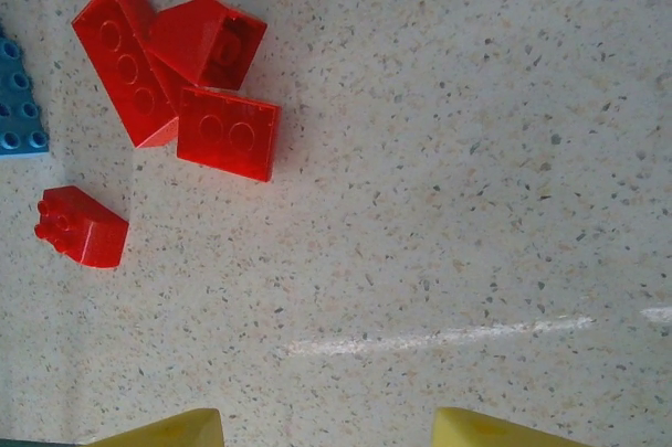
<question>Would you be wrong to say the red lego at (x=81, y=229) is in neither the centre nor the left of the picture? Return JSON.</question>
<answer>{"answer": "yes"}</answer>
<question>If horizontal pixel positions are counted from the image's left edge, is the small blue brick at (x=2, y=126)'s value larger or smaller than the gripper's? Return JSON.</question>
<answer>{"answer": "smaller"}</answer>
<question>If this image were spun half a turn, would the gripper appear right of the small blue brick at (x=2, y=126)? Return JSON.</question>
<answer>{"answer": "no"}</answer>
